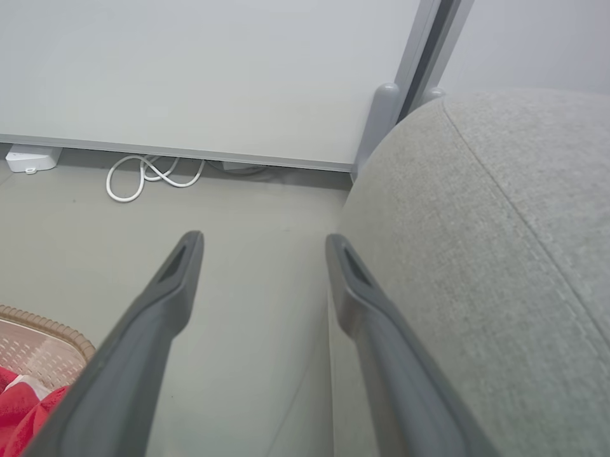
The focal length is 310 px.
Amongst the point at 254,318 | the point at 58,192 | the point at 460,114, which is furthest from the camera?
the point at 58,192

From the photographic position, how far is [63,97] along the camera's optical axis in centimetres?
51.1

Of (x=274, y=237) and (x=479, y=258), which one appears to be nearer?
(x=479, y=258)

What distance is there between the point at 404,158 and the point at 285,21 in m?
0.354

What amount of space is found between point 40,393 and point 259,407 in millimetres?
245

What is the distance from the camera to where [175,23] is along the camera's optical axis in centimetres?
44.6

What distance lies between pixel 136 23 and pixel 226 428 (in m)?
0.584

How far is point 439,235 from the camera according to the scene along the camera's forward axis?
175mm

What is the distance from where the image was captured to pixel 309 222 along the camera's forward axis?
621 mm

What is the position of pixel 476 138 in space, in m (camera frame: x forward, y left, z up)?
(0.201, -0.104, 0.056)

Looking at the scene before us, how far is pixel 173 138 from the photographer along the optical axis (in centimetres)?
58.1

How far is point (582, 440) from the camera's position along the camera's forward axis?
3.69 inches

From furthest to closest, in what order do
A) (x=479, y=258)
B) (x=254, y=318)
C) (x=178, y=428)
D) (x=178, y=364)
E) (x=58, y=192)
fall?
(x=58, y=192) → (x=254, y=318) → (x=178, y=364) → (x=178, y=428) → (x=479, y=258)

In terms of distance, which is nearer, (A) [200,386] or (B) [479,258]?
(B) [479,258]

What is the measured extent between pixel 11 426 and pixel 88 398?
342 millimetres

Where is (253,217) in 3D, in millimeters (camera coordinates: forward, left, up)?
(608, 102, 22)

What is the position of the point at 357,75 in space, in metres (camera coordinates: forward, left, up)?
(0.521, -0.085, 0.252)

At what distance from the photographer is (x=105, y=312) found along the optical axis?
1.374 ft

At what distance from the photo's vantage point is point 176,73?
498mm

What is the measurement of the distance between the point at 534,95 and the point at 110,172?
711mm

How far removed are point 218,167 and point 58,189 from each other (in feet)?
1.102

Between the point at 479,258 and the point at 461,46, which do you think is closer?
the point at 479,258

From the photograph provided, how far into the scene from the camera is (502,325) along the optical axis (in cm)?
12.7
